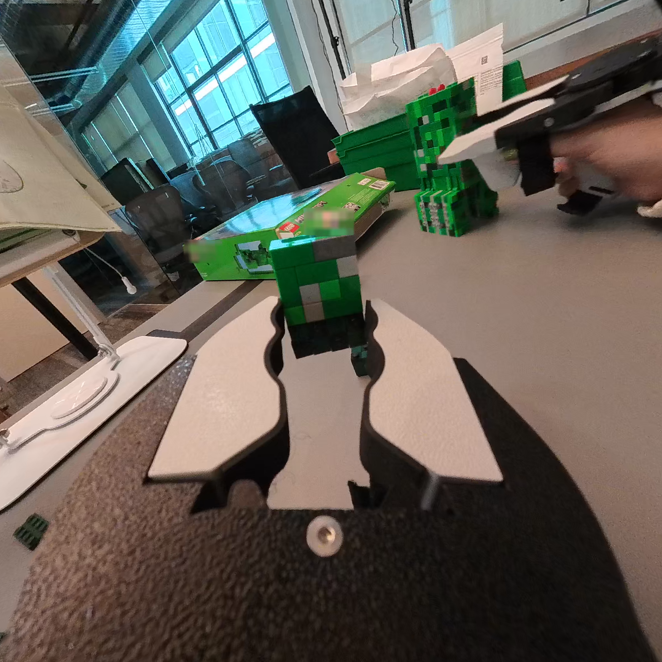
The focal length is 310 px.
Checking pixel (136, 94) against pixel (555, 219), the one with less depth is pixel (555, 219).
The distance from pixel (632, 152) to pixel (555, 219) is 94 mm.
Weighing pixel (556, 407) against pixel (60, 19) for camera distance, the nearer is pixel (556, 407).
Looking through the camera, pixel (632, 152) is about 226 mm away.
